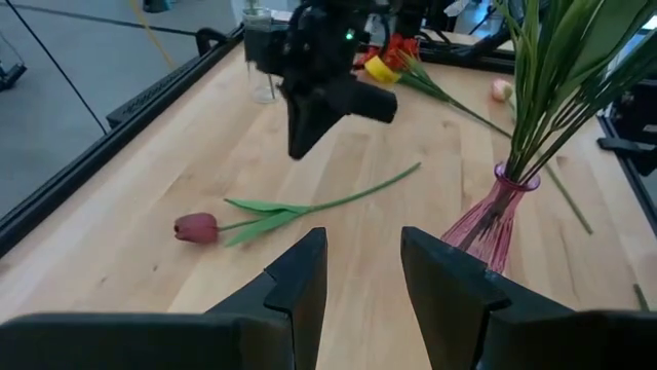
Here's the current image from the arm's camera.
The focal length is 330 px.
> Tell me if the spot at (292, 326) is beyond 0.1 m from the camera. Yes or no?
No.
> I'd like the distance from the camera to the spot at (260, 114). I need it in m.
~0.572 m.
> depth of the spot at (208, 105)
I need it in m.
~0.587 m.
> Distance from camera: which is greater, the spot at (79, 174) or the spot at (621, 271)?
The spot at (79, 174).
> What distance is the spot at (429, 312) from the camera at, in m?
~0.083 m.
> Estimate how far from the lens the spot at (616, 268) is. I need it in m.
~0.377 m.
> What's the as-the-crow-flies distance from the spot at (260, 114) to the spot at (621, 271), in m?
~0.541 m.
